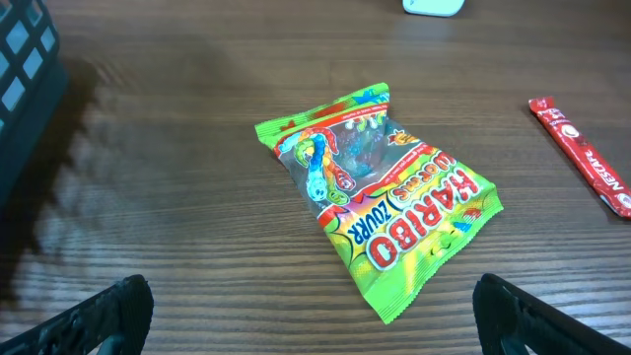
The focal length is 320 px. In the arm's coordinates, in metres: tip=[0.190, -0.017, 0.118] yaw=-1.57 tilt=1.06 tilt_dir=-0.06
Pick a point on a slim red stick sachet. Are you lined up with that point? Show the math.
Slim red stick sachet: pixel (601, 176)
Going straight down, the gripper lands at: (294, 347)
Error right in the picture ≈ 0.290 m
Error up in the picture ≈ 0.150 m
Picture right, in the arm's axes = (cos(yaw), sin(yaw)) = (cos(-1.57), sin(-1.57)) = (0.001, -1.000)
Picture up, in the arm's axes = (-sin(yaw), cos(yaw)) = (1.000, 0.001)
Move = error right · picture right + error up · picture up = 0.290 · (0.001, -1.000) + 0.150 · (1.000, 0.001) = (0.150, -0.290) m
Target = tip + move = (0.190, -0.017) + (0.150, -0.290) = (0.340, -0.307) m
Length of the move = √(0.150² + (-0.290)²) = 0.326 m
Lined up (within 0.02 m)? 0.326 ≥ 0.02, so no
